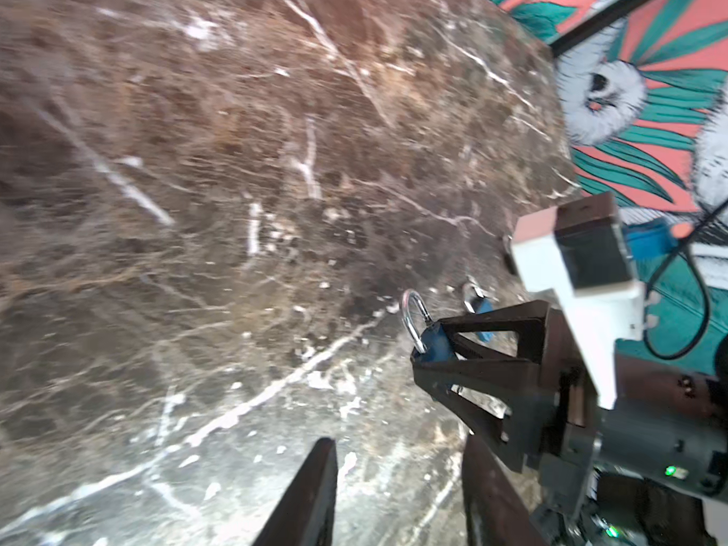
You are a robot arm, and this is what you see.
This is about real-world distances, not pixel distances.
distance from the point at 108,383 to the point at 75,452? -> around 3.2 centimeters
Need the closer of the point at 35,223 and the point at 398,19 to the camera. -> the point at 35,223
which of the point at 591,279 and the point at 75,452 does the camera see from farther away -> the point at 75,452
Where along the depth axis is the point at 91,355, counting from the camera? -> around 21.2 centimeters
I'd like the distance from the camera to the point at 108,383. -> around 21.4 centimeters
Depth to the point at 602,438, please. -> around 17.8 centimeters
